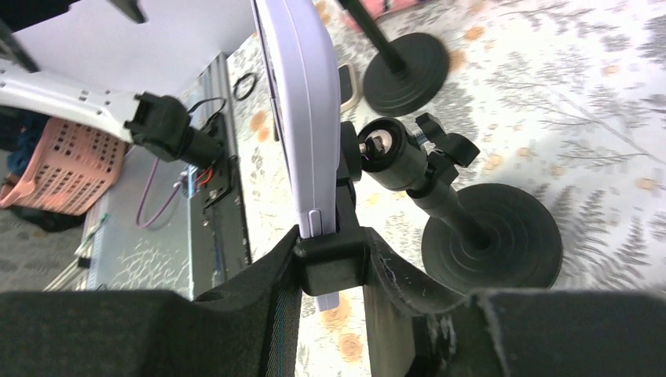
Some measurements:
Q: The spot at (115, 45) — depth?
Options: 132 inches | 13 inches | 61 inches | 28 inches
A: 28 inches
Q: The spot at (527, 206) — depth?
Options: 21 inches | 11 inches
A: 11 inches
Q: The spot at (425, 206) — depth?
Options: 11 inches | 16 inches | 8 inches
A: 8 inches
